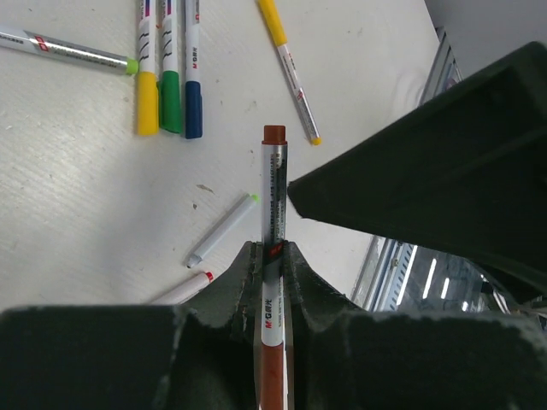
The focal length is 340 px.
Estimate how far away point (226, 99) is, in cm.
27.1
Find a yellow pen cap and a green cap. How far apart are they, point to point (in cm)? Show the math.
Yellow pen cap: at (147, 89), depth ≈ 21.7 cm
Green cap: at (169, 87), depth ≈ 22.7 cm
Difference across the image ≈ 1.2 cm
Depth difference = 22.7 − 21.7 = 1.0 cm
Straight-line distance = √(difference across the image² + depth difference²) = √(1.2² + 1.0²) = 1.6 cm
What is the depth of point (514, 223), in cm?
10.7
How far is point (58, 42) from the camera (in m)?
0.182
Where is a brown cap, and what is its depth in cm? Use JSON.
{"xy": [274, 132], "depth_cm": 13.1}
